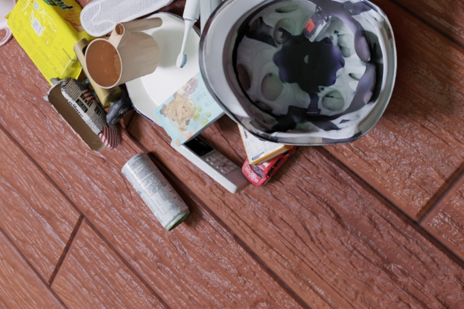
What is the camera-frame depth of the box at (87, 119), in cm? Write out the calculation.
Edges: (57, 81), (114, 148)
Physical size across the view ~ 16.5 cm
Apparent size = sqrt((114 - 57)**2 + (148 - 81)**2) = 88 px
Focal length ~ 630 px
Depth = focal length * physical size / apparent size = 630 * 16.5 / 88 = 118.1 cm
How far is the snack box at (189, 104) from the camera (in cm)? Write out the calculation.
Edges: (164, 130), (210, 94)
Physical size across the view ~ 9.4 cm
Apparent size = sqrt((210 - 164)**2 + (130 - 94)**2) = 58 px
Depth = focal length * physical size / apparent size = 630 * 9.4 / 58 = 102.1 cm
